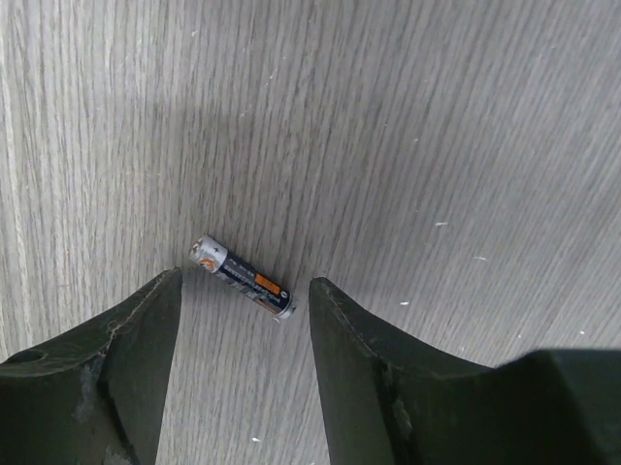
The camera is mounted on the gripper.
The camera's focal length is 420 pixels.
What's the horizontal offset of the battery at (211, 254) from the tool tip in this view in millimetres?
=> Left: 11 millimetres.
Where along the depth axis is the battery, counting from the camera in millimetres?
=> About 147 millimetres.
